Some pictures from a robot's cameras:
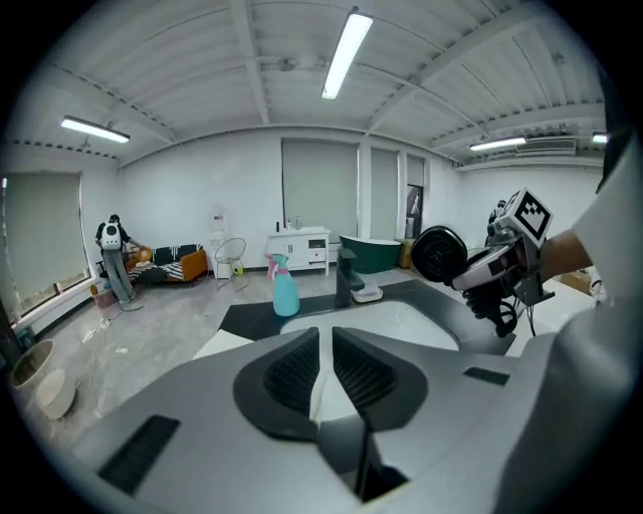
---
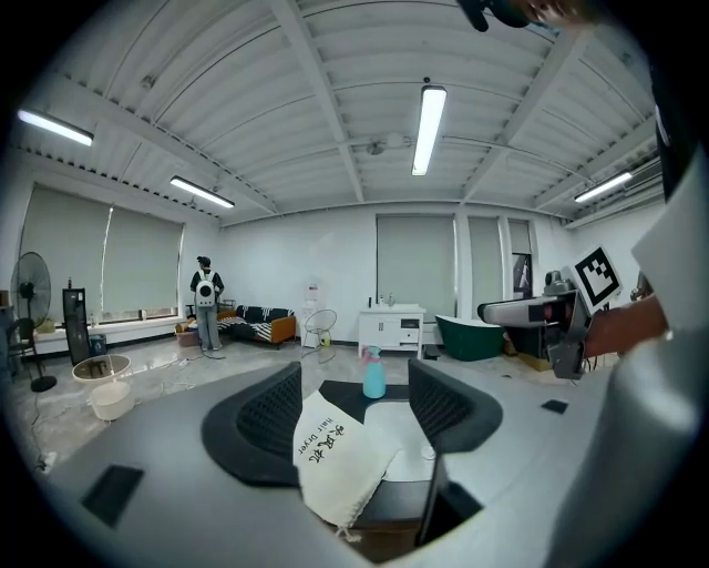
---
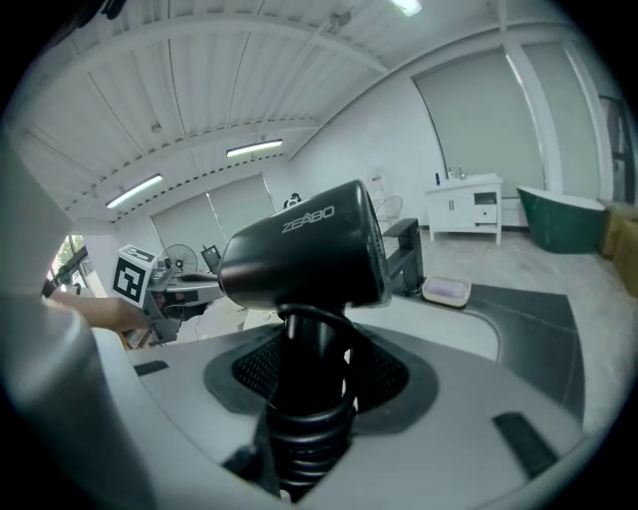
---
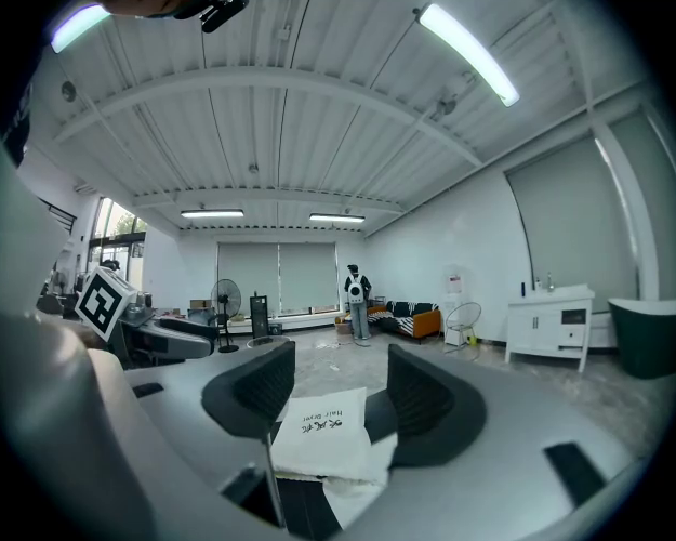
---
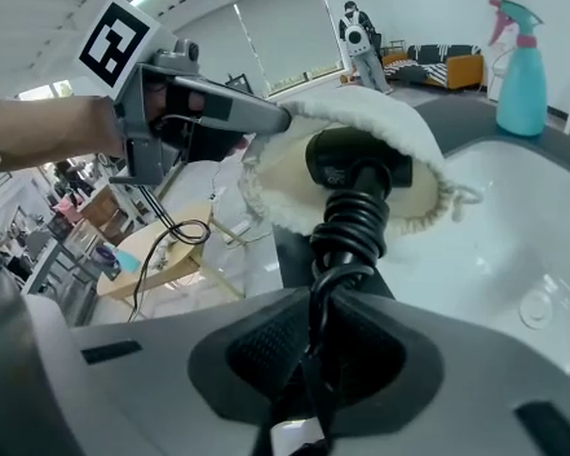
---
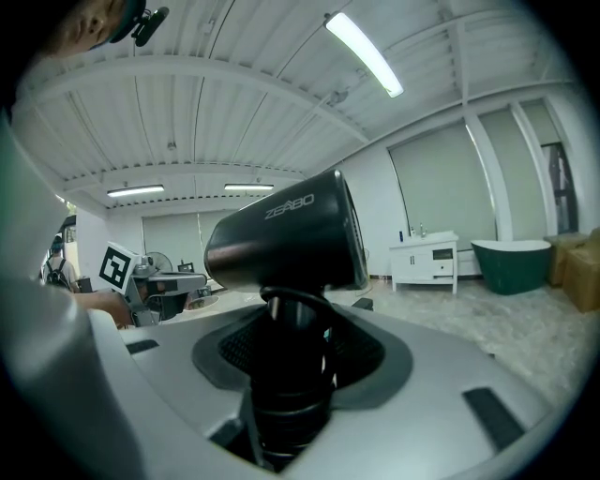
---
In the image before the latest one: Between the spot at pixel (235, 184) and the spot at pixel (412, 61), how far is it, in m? Roughly 3.51 m.
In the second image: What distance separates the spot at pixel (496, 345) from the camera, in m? About 2.06 m from the camera.
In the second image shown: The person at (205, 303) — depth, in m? Its depth is about 2.10 m.
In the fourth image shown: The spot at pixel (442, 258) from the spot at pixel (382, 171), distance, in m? About 1.88 m.
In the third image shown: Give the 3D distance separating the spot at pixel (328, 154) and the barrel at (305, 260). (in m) About 3.96 m.
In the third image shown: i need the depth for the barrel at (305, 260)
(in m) Its depth is about 0.08 m.
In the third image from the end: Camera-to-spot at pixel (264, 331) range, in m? 3.43 m or so.
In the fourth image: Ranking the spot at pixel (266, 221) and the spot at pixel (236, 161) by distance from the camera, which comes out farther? The more distant is the spot at pixel (266, 221).
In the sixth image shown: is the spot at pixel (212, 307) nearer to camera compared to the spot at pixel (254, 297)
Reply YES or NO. YES
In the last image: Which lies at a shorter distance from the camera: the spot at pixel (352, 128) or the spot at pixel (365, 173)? The spot at pixel (352, 128), I think.
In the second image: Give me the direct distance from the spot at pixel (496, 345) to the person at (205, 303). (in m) Somewhere around 4.62 m.
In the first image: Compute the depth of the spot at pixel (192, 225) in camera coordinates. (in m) I'd estimate 2.34 m.
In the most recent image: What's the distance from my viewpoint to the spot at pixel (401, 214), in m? 2.21 m.
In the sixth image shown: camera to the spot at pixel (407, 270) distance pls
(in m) Approximately 1.82 m.
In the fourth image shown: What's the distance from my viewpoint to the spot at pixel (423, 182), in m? 2.55 m or so.
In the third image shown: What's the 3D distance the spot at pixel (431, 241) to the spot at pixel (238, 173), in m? I'd say 4.93 m.
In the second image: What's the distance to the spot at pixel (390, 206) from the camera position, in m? Roughly 3.01 m from the viewpoint.
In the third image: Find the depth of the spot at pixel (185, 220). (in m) It's roughly 3.24 m from the lens.
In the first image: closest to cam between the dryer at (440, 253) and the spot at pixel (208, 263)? The closer one is the dryer at (440, 253).
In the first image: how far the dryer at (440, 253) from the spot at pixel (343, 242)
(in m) My estimate is 2.49 m.
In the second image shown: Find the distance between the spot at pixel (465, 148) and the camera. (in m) Approximately 1.57 m.
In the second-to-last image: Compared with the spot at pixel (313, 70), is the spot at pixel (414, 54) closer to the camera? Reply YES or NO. YES
